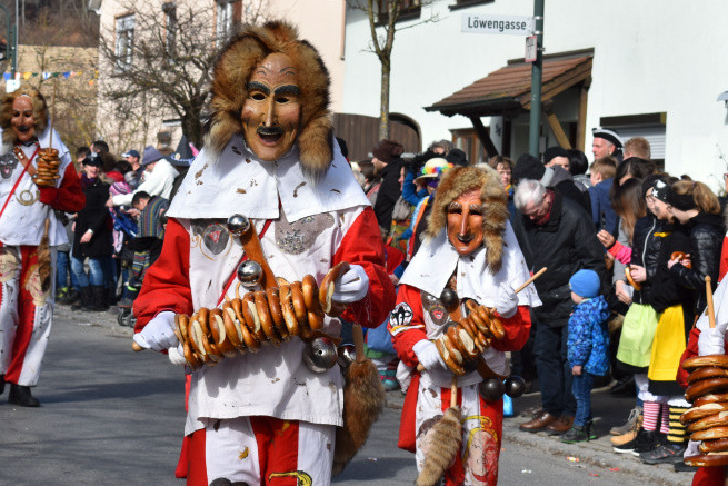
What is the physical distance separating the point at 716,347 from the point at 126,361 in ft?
32.6

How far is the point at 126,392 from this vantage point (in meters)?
11.9

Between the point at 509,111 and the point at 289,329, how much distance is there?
57.7ft

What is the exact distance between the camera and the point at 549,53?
2135 centimetres

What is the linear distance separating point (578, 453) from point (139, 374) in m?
4.81

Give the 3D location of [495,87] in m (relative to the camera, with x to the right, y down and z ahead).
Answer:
(2.01, -2.39, 21.83)

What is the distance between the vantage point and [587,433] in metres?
10.4

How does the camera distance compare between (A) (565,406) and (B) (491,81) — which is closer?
(A) (565,406)

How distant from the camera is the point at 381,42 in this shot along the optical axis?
26803mm

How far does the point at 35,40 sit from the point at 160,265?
67586 mm

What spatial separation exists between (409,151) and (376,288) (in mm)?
20747

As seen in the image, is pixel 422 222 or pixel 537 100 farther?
pixel 537 100

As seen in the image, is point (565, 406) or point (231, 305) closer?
point (231, 305)

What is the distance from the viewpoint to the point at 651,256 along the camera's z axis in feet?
31.5

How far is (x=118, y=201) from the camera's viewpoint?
17929 mm

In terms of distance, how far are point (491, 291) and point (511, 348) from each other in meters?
0.27

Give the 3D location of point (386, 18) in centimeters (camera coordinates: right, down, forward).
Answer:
(41, -417, 2636)

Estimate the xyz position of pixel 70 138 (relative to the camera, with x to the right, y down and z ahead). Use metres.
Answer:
(-8.44, -3.01, 40.37)

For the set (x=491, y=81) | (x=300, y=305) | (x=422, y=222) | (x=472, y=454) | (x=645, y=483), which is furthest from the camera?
(x=491, y=81)

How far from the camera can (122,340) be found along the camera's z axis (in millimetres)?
15733

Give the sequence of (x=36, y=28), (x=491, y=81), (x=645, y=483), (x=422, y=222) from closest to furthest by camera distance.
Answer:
(x=422, y=222), (x=645, y=483), (x=491, y=81), (x=36, y=28)

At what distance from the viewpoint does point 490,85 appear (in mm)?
22170

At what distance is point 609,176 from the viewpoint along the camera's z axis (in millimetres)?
12285
